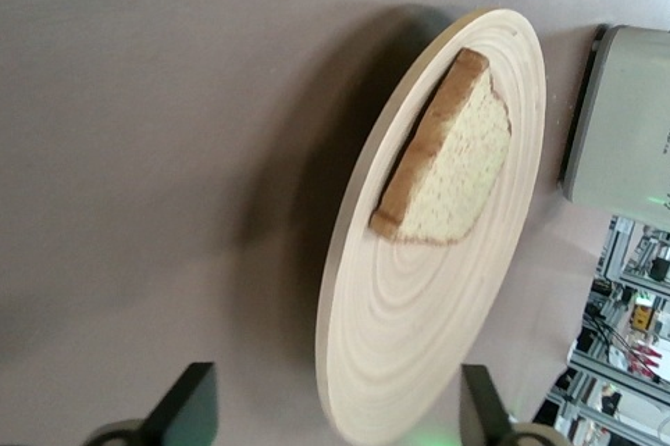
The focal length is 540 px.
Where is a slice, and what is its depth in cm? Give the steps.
Location: (439, 188)
Edge pixels: (412, 243), (491, 83)
Size in the image = √((491 - 412)² + (243 - 83)²) = 178 px
Physical size ≈ 10.5 cm
Depth = focal length × physical size / size in the image = 540 × 10.5 / 178 = 31.9 cm
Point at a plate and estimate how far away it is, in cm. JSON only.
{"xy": [402, 307], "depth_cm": 39.3}
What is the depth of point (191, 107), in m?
0.209
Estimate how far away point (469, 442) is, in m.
0.139
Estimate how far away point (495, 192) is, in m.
0.450
